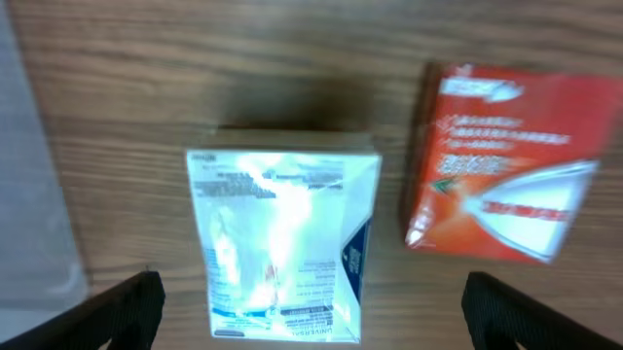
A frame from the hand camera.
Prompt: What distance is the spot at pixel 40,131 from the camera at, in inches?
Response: Looks like 6.7 inches.

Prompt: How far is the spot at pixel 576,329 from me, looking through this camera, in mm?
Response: Close to 61 millimeters.

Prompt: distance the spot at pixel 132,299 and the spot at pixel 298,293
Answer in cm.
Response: They're about 7.3 centimeters apart.

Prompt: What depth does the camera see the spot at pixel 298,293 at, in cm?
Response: 13.8 centimeters from the camera.

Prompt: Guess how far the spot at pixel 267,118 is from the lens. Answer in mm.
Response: Somewhere near 162 millimeters.

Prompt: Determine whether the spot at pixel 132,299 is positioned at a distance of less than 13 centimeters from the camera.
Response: yes

